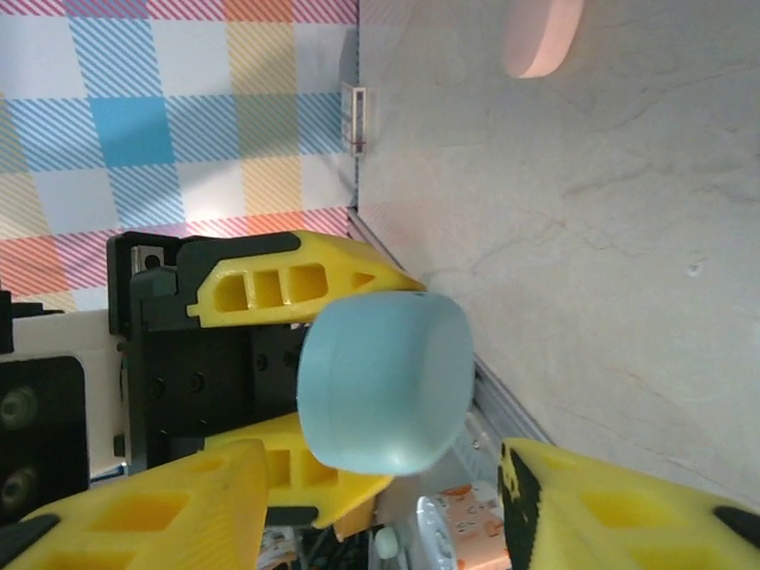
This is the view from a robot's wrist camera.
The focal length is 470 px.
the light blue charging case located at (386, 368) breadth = 4.1 centimeters
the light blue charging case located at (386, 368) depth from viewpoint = 9.5 centimeters
